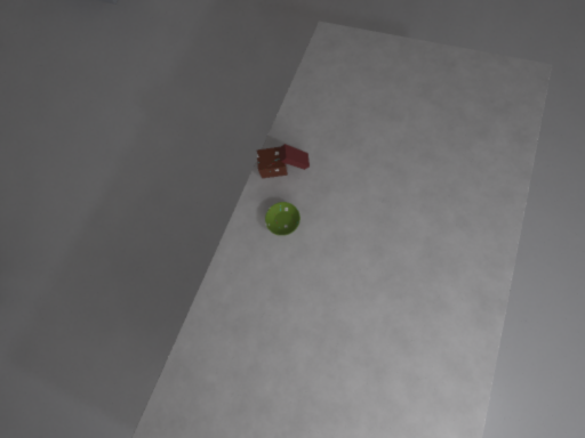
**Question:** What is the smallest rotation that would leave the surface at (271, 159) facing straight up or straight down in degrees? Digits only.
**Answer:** 0

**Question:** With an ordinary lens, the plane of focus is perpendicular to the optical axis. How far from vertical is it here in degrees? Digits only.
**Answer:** 71

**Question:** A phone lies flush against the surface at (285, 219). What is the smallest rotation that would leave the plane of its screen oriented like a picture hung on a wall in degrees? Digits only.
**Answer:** 89

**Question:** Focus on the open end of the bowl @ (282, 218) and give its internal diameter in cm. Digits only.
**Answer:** 9.9

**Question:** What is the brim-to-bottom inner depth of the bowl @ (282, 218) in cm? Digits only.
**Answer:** 2.1

